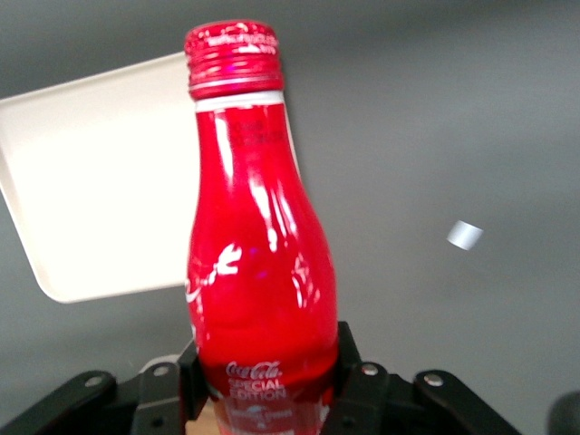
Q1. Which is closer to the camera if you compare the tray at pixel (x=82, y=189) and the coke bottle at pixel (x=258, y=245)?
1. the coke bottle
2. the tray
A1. 1

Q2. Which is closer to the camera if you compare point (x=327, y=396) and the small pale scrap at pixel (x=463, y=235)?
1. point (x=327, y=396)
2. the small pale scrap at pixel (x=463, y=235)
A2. 1

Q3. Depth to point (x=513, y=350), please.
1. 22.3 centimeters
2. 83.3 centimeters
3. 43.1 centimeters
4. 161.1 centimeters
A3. 3

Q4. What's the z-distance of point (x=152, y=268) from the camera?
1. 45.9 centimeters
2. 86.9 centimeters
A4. 1

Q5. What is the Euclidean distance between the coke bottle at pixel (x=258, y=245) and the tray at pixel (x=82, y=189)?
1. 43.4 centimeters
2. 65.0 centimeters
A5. 1

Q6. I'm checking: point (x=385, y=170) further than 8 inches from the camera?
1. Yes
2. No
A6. 1

